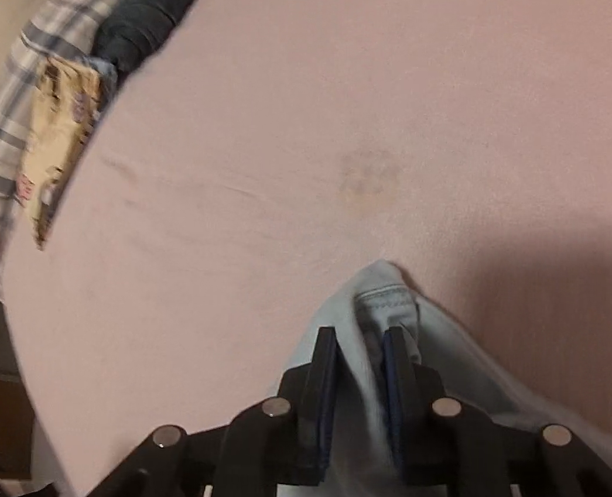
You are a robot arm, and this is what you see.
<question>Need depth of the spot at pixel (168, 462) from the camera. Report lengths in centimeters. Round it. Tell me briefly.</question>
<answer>The distance between the lens and the spot at pixel (168, 462) is 6cm.</answer>
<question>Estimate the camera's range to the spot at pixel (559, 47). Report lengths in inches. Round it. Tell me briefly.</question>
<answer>The spot at pixel (559, 47) sits 5in from the camera.</answer>
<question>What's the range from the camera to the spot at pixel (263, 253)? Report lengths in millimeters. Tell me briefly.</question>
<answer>The range from the camera to the spot at pixel (263, 253) is 193mm.</answer>
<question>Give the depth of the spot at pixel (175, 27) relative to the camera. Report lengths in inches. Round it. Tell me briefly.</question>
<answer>Relative to the camera, the spot at pixel (175, 27) sits at a depth of 15in.</answer>
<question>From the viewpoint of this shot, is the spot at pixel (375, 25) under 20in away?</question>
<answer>yes</answer>
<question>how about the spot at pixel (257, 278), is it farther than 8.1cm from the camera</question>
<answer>yes</answer>
